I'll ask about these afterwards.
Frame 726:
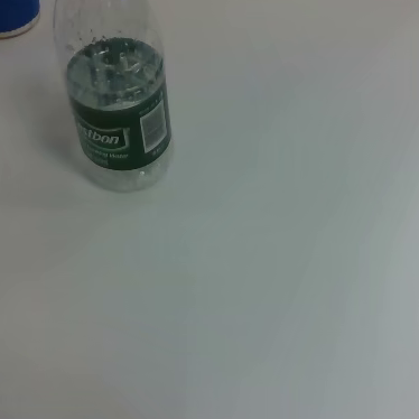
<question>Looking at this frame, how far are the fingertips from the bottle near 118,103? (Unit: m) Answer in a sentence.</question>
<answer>It's 0.29 meters.</answer>
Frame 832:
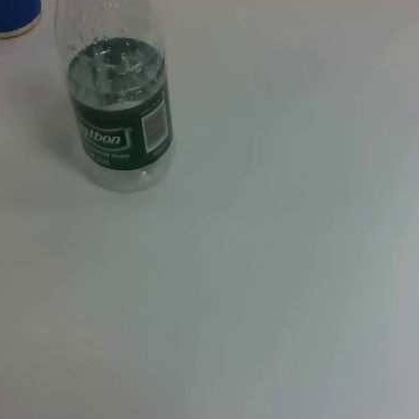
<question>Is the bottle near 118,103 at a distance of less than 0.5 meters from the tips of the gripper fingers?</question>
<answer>yes</answer>
